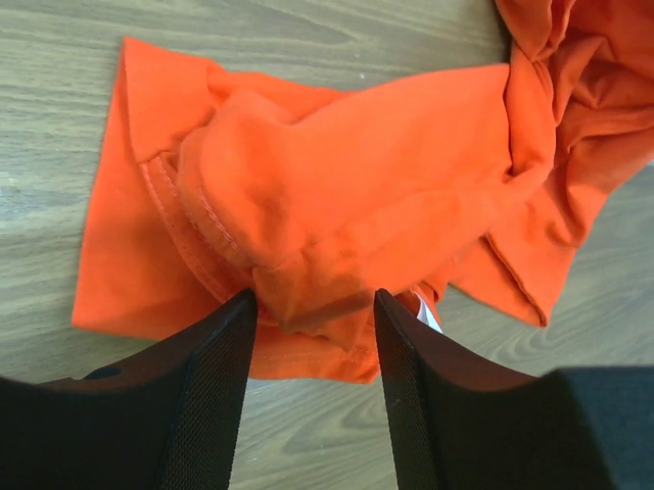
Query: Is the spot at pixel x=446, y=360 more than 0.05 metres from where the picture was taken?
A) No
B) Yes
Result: B) Yes
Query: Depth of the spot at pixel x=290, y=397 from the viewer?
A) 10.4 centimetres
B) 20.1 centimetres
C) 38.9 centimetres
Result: B) 20.1 centimetres
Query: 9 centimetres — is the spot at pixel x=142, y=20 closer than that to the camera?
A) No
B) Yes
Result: A) No
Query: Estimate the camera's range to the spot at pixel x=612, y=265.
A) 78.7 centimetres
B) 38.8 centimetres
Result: B) 38.8 centimetres
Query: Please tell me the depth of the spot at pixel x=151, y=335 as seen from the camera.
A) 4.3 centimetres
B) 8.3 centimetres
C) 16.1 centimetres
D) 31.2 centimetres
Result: C) 16.1 centimetres
